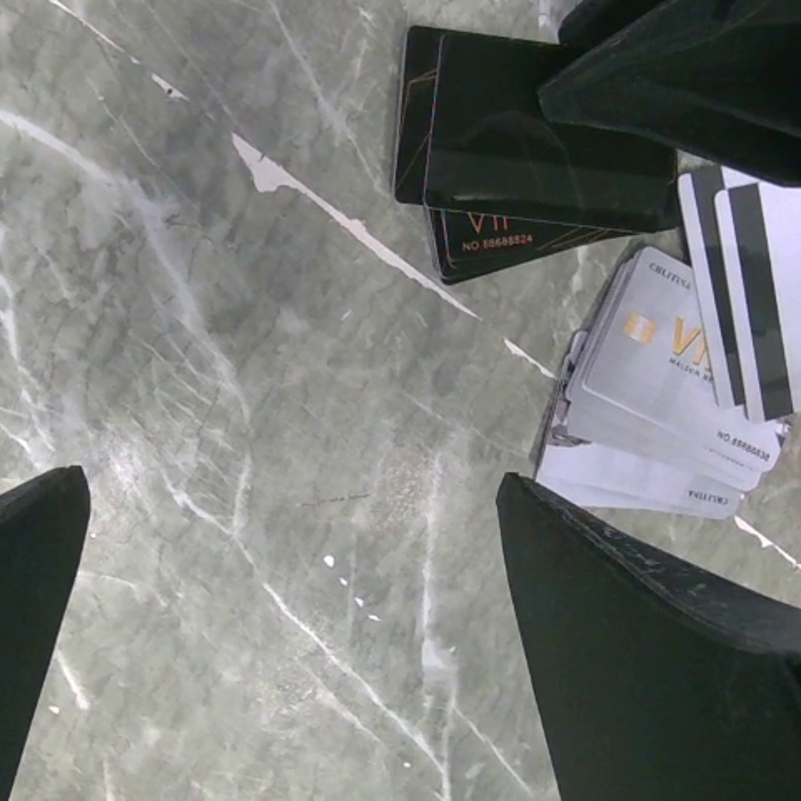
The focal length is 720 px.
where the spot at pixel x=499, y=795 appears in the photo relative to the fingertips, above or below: below
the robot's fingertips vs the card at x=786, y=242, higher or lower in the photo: lower
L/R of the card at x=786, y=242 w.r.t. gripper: right
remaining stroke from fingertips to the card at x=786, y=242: 129 millimetres
